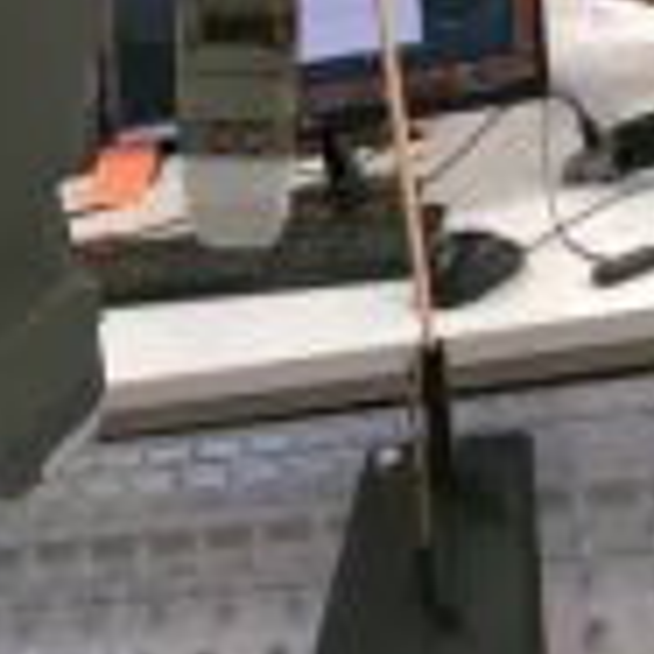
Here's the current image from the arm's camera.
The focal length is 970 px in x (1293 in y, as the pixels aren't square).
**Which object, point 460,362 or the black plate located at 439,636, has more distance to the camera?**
Point 460,362

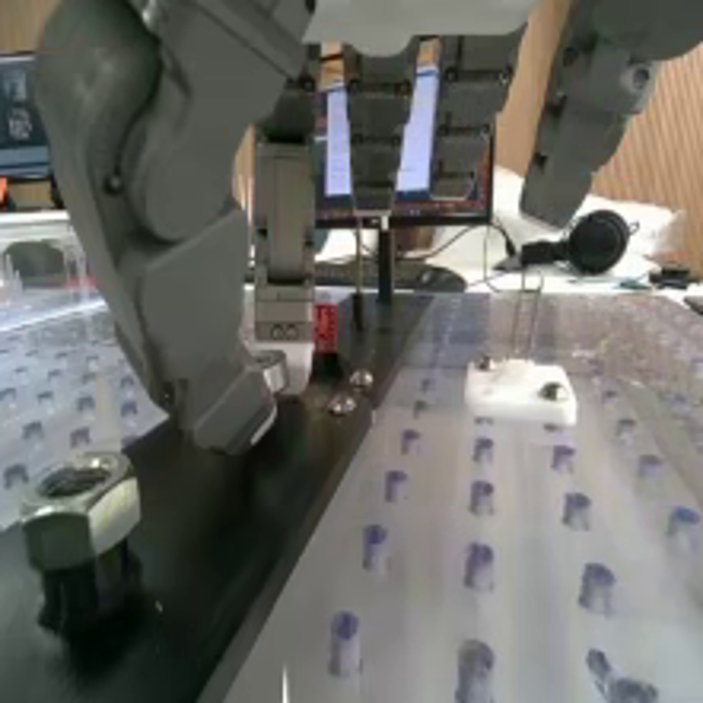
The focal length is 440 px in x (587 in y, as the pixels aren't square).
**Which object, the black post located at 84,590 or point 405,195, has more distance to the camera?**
Point 405,195

